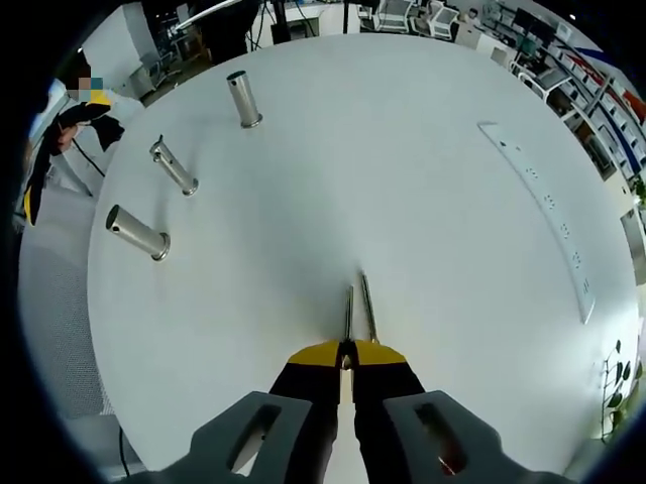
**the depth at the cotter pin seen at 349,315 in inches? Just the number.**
5.1

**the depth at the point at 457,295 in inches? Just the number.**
5.3

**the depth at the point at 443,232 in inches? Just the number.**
5.9

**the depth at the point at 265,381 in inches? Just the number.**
4.6

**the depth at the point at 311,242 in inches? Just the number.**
5.8

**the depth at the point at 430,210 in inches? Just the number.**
6.2

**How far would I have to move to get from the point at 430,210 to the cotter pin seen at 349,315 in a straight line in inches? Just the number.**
4.0

